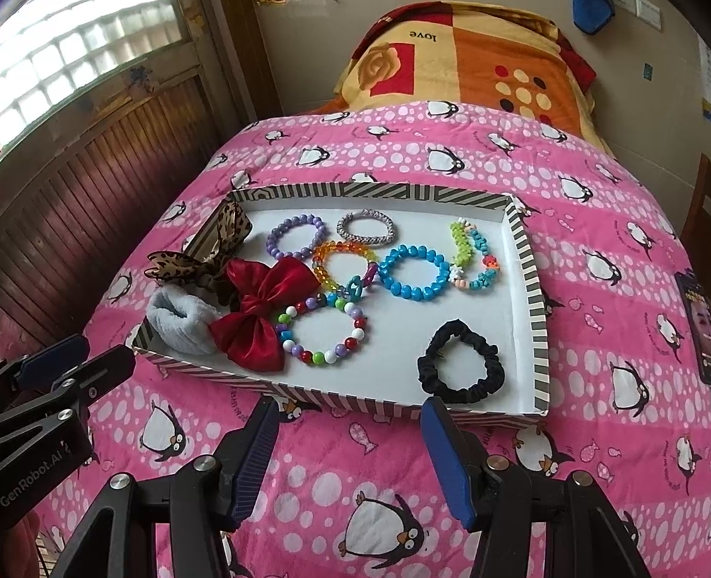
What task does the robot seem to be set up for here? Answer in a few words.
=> sorting hair accessories and bracelets
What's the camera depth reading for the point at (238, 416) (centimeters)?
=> 20.4 cm
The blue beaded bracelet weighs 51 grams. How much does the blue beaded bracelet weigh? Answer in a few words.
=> 51 grams
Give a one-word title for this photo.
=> Accessories
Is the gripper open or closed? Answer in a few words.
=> It is open
